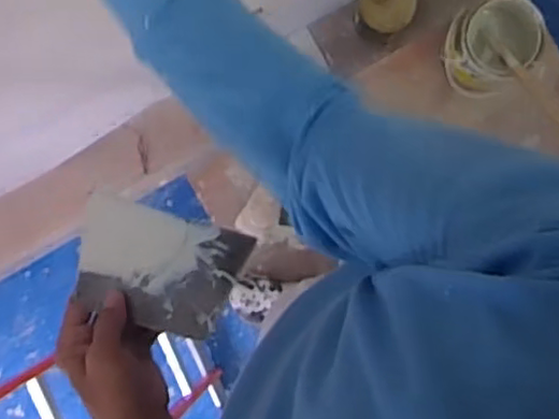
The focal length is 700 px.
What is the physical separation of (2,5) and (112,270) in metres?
1.63

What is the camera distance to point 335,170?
40.2cm

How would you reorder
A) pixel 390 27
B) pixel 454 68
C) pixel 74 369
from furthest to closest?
pixel 390 27 → pixel 454 68 → pixel 74 369

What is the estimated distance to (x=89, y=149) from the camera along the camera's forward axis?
7.330ft

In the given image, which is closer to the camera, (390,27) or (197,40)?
(197,40)

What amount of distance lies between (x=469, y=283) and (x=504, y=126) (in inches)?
55.35

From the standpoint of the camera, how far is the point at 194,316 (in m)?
0.59

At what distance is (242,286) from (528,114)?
74.3 centimetres

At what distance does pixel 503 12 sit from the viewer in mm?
1389

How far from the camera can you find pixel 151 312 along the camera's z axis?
59.7 centimetres

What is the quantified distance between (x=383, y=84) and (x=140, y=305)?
3.758ft

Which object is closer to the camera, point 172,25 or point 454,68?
point 172,25

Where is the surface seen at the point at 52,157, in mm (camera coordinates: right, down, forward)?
(-714, -165, 2206)

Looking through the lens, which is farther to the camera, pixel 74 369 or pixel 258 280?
pixel 258 280

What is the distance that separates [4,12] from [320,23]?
3.056ft

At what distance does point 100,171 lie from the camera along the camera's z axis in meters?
2.27

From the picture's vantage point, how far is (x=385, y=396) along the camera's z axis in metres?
0.30

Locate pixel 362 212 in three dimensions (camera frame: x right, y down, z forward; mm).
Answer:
(47, 1, 387)

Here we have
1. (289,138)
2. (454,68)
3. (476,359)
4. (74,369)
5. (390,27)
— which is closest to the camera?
(476,359)

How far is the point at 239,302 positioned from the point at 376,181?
122.1 centimetres

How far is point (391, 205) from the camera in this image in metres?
0.36

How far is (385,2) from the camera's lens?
6.867 ft

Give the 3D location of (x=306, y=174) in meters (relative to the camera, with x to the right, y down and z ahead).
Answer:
(0.017, -0.021, 0.423)
